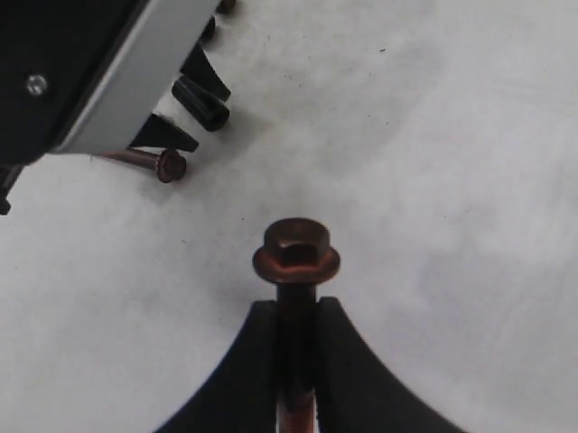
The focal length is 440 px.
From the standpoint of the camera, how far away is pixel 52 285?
0.270 m

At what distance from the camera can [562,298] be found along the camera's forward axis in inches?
8.55

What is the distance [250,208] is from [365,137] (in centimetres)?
7.8

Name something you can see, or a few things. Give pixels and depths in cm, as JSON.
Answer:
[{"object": "bolt", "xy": [296, 258], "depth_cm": 9.6}]

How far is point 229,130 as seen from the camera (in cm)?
27.2

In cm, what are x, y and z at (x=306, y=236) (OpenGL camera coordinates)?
(0.3, -0.9, -9.7)

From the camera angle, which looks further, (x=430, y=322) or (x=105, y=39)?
(x=430, y=322)

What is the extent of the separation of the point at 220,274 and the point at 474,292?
136 millimetres

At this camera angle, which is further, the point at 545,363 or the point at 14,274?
the point at 14,274

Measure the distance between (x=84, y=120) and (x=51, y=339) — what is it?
0.672 feet

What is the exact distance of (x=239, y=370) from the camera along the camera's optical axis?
0.270 ft

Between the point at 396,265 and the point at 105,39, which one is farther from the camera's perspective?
the point at 396,265

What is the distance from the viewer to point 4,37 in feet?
0.329

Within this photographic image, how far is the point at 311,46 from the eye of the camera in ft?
0.901

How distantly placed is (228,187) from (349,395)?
200 millimetres

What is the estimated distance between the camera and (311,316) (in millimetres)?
102

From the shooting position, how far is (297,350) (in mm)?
103

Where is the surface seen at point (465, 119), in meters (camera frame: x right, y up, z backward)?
(0.095, 0.043, -0.246)
